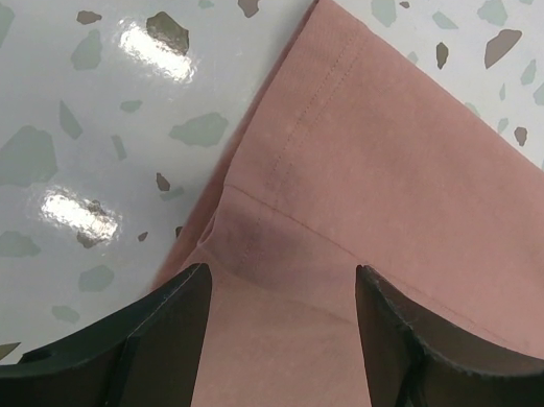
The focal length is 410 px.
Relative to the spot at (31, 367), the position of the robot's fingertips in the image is higher.
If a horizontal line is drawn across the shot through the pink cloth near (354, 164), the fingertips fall below it.
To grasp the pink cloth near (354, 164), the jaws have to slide right.
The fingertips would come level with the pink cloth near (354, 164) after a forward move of 2.7 in.
